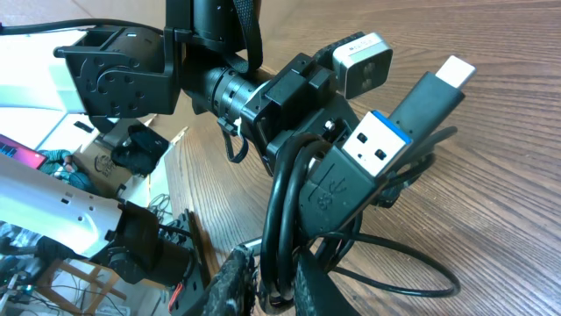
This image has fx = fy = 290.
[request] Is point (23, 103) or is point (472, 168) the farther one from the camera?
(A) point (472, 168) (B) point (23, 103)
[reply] A
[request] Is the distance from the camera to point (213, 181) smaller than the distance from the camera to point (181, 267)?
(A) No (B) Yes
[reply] A
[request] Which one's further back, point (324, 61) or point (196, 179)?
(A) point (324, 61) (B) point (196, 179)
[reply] B
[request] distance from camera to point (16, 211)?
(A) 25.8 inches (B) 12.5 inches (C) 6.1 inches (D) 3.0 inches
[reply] B
